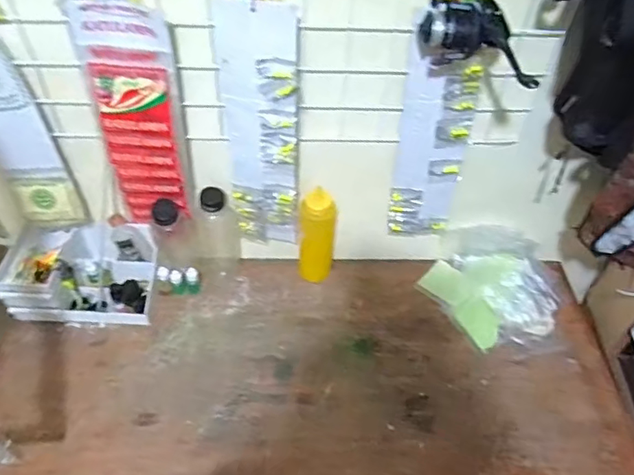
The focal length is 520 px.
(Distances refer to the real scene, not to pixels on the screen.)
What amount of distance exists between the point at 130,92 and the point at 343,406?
0.54 metres

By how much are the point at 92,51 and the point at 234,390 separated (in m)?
0.51

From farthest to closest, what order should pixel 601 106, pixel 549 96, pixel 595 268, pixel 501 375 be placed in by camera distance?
pixel 595 268 → pixel 501 375 → pixel 549 96 → pixel 601 106

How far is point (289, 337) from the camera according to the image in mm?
860

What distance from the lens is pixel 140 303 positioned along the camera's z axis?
2.802 feet

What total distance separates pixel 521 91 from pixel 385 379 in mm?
477

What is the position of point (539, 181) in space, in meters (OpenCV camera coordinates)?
(0.363, -0.091, 0.850)

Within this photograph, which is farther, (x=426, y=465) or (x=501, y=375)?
(x=501, y=375)

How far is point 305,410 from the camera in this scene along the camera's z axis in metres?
0.79

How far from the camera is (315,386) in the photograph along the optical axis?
0.81 meters

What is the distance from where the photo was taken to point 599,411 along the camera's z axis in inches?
32.07

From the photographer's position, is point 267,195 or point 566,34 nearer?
point 566,34

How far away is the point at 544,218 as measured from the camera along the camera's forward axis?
0.91m

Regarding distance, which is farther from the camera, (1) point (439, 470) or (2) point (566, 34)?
(1) point (439, 470)

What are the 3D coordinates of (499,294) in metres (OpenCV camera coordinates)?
(0.316, 0.099, 0.903)

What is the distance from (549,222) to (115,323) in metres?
0.76

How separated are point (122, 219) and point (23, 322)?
0.777 feet

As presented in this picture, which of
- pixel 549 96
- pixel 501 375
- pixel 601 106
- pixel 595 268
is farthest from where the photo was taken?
pixel 595 268

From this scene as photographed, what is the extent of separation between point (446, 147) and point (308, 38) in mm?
258

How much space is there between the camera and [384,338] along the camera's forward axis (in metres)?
0.87

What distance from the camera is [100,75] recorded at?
0.66m

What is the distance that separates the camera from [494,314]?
0.88 meters

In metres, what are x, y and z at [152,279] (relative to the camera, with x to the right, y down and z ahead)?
(-0.278, 0.070, 0.884)
